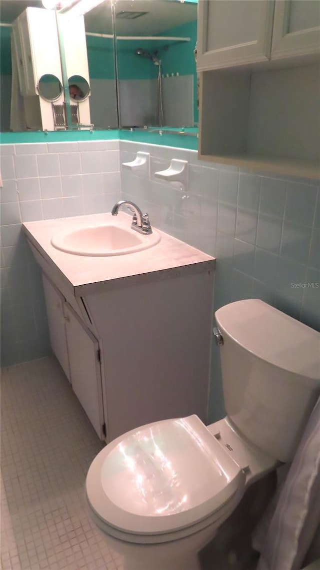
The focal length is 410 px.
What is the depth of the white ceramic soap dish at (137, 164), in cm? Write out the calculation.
Edges: (121, 164), (150, 164)
Real span ≈ 13.5 cm
Span in pixels = 150 − 121 = 29 px
Distance = focal length × real span / span in pixels = 410 × 13.5 / 29 = 190.9 cm
